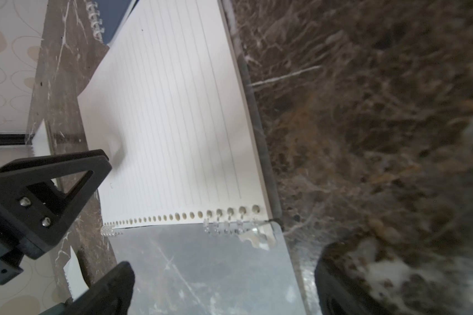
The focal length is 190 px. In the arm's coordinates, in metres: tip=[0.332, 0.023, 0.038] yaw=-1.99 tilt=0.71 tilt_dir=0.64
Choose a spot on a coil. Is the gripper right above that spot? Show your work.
Coil: pixel (226, 224)
Spot straight below the gripper: (253, 243)
Error right in the picture ≈ -0.021 m
Error up in the picture ≈ 0.006 m
Picture right, in the arm's axes = (cos(yaw), sin(yaw)) = (cos(-1.99), sin(-1.99)) = (-0.407, -0.913)
Picture up, in the arm's axes = (-sin(yaw), cos(yaw)) = (0.913, -0.407)
Move = error right · picture right + error up · picture up = -0.021 · (-0.407, -0.913) + 0.006 · (0.913, -0.407) = (0.014, 0.017) m
Goal = tip + move = (0.332, 0.023) + (0.014, 0.017) = (0.346, 0.040) m
Length of the move = √(0.014² + 0.017²) = 0.022 m
Lined up (within 0.02 m)? 0.022 ≥ 0.02, so no
